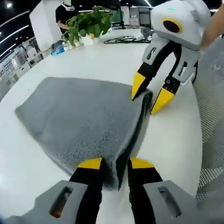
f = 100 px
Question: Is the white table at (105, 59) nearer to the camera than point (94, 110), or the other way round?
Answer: Point (94, 110)

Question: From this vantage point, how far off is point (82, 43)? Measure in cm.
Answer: 63 centimetres

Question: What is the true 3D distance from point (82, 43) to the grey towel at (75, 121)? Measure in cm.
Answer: 74 centimetres

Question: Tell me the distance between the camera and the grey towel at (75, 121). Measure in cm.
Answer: 16 centimetres

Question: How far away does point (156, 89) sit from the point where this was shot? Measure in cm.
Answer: 19 centimetres

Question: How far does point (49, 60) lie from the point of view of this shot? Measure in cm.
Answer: 60 centimetres

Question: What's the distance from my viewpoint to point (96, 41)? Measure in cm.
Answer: 60 centimetres

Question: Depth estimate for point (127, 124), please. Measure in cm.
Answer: 15 centimetres

